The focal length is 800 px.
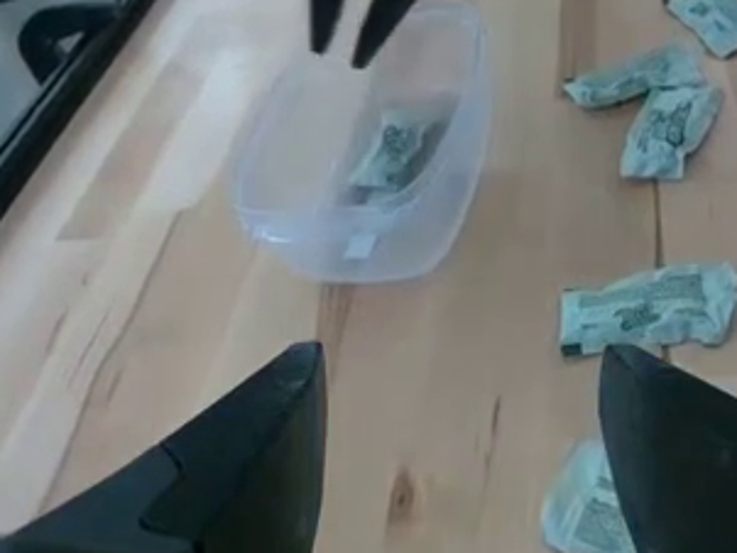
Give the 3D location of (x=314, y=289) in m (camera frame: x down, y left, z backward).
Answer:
(0.005, 0.022, -0.335)

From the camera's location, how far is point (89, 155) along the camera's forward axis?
477 millimetres

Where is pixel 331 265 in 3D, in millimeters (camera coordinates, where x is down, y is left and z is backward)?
(-5, 14, -320)

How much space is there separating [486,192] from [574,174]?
0.123ft

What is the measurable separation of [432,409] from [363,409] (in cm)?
2.6

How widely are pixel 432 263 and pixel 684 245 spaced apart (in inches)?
3.76

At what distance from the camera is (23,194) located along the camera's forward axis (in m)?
0.473

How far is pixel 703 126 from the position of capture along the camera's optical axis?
1.034ft

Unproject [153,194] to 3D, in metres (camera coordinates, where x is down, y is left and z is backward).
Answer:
(-0.044, 0.115, -0.426)

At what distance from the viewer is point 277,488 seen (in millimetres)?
79

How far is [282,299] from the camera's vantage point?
337 millimetres

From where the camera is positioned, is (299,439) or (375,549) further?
(375,549)

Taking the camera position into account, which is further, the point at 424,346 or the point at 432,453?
the point at 424,346

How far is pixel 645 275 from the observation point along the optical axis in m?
0.276

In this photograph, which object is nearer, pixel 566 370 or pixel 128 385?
pixel 566 370

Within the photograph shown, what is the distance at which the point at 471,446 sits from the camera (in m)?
0.260

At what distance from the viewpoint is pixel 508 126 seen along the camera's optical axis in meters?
0.364

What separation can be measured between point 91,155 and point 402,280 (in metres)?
0.249

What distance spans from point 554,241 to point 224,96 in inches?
9.73

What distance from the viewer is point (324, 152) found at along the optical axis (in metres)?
0.397

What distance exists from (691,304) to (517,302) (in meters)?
0.061

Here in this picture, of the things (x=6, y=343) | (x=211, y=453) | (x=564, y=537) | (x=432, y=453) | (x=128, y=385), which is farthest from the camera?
(x=6, y=343)

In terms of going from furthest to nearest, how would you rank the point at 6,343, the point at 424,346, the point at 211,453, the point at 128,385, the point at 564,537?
the point at 6,343
the point at 128,385
the point at 424,346
the point at 564,537
the point at 211,453
